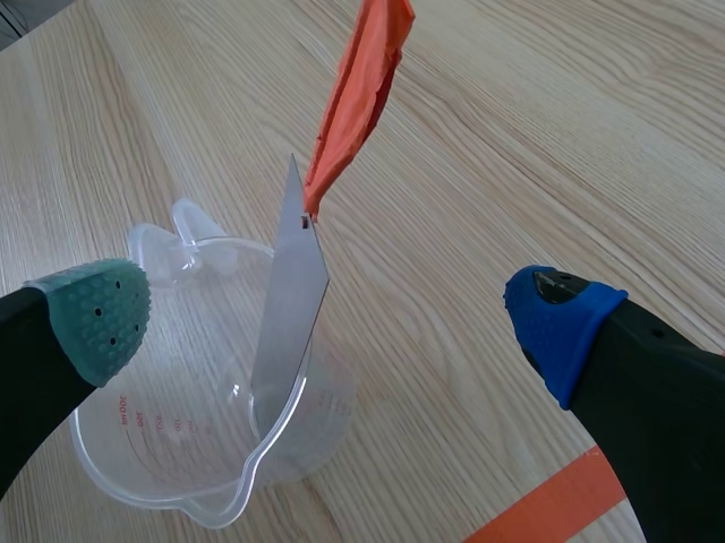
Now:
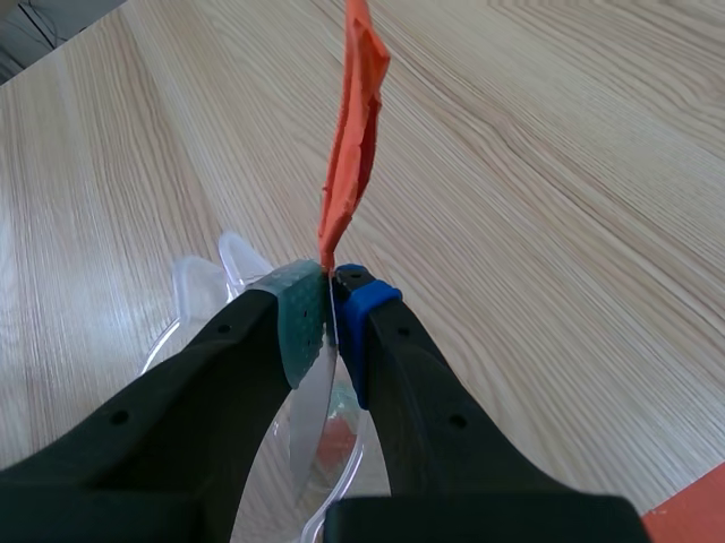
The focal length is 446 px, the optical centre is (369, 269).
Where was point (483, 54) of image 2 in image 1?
[439, 35]
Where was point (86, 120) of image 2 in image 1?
[53, 108]
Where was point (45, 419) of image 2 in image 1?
hidden
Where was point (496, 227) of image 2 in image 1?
[449, 198]
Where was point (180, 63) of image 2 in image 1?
[147, 51]
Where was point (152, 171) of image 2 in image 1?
[119, 156]
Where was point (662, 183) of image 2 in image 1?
[603, 152]
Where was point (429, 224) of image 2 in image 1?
[386, 197]
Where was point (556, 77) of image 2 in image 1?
[508, 55]
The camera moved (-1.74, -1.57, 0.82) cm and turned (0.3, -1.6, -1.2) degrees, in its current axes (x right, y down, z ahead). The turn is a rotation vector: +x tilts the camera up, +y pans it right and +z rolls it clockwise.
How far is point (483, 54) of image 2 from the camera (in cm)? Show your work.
Same point in image 1: (439, 35)
Lens distortion: small
With the camera's turn undone = (439, 35) rotated by (-0.3, 1.6, 1.2) degrees = (456, 38)
Parallax in x = 456 - 483 = -27 px
Pixels from centre = 456 - 369 = 87 px
Depth = (focal length × move right - pixels from centre × move ahead) / parallax = (446 × (-1.74) - 87 × 0.82) / (-27) = (-776.04 - 71.34) / (-27) = -847.38 / (-27) = 31.4 cm
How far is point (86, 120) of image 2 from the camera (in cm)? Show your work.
Same point in image 1: (53, 108)
Lens distortion: small
With the camera's turn undone = (53, 108) rotated by (-0.3, 1.6, 1.2) degrees = (75, 107)
Parallax in y = 107 - 120 = -13 px
Pixels from centre = 107 - 269 = -162 px
Depth = (focal length × move down - pixels from centre × move ahead) / parallax = (446 × (-1.57) - (-162) × 0.82) / (-13) = (-700.22 - (-132.84)) / (-13) = -567.38 / (-13) = 43.6 cm
